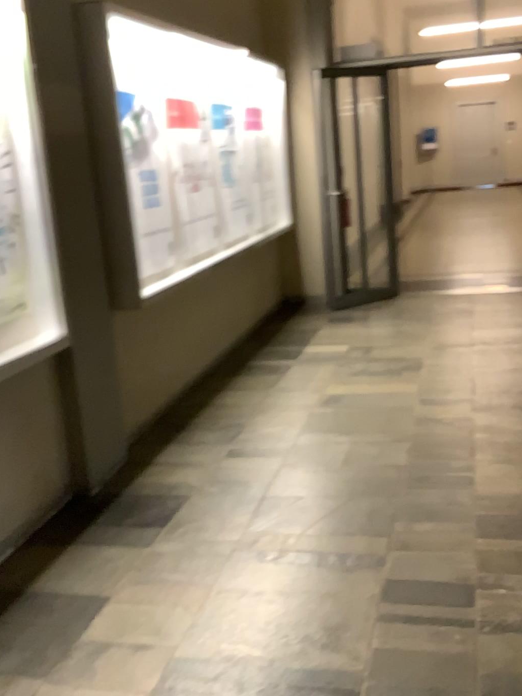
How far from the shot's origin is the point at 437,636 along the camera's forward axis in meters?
2.48

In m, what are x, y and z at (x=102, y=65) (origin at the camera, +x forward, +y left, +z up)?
(3.92, 0.77, 1.37)

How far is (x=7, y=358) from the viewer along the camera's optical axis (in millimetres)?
2994

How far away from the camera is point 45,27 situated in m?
3.34

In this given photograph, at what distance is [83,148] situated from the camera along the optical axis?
388 centimetres

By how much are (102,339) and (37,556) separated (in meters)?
1.09

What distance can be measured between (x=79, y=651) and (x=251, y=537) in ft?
2.84

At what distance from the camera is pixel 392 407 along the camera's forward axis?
464cm

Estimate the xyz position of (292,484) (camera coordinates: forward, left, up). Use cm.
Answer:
(372, -15, -61)

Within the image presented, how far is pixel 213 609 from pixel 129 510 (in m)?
0.97

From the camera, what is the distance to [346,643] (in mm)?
2494

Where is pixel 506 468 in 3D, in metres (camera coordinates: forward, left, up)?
(3.66, -1.10, -0.54)

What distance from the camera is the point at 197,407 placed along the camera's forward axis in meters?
4.98

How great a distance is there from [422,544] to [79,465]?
1602 millimetres

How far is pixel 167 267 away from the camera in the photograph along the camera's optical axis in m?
4.95

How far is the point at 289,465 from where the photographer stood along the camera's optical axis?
3.95m
